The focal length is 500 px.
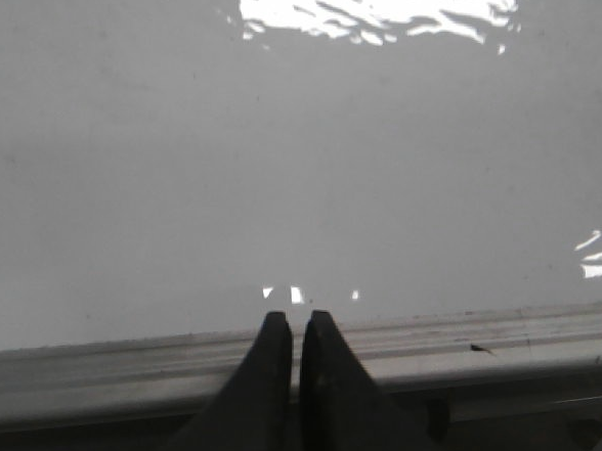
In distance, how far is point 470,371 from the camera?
0.155 m

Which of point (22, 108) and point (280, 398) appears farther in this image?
point (22, 108)

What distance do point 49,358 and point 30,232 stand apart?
0.036 meters

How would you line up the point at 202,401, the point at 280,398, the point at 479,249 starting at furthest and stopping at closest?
the point at 479,249
the point at 202,401
the point at 280,398

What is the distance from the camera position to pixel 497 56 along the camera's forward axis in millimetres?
170

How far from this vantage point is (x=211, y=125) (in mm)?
155

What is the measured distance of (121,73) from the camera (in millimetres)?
151

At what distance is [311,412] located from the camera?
0.093 meters

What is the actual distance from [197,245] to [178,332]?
0.026 meters

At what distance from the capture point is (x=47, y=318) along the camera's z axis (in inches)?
5.76

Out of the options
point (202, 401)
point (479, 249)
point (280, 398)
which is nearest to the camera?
point (280, 398)

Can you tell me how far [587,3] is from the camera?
17.6 centimetres

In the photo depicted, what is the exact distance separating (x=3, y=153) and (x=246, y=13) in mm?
84

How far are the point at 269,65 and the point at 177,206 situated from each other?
5.3 centimetres

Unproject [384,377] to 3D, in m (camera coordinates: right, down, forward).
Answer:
(0.025, 0.045, 0.151)

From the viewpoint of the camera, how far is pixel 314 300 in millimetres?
158

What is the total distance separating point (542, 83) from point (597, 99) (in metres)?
0.021

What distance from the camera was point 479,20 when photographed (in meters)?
0.170

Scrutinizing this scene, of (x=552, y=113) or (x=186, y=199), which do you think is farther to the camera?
(x=552, y=113)

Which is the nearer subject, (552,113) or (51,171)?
(51,171)

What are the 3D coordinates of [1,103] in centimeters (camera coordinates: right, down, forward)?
(-8.7, -3.5, 14.6)

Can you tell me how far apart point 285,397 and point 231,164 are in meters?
0.087

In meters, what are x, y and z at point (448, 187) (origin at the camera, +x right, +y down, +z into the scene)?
(0.049, -0.013, 0.167)
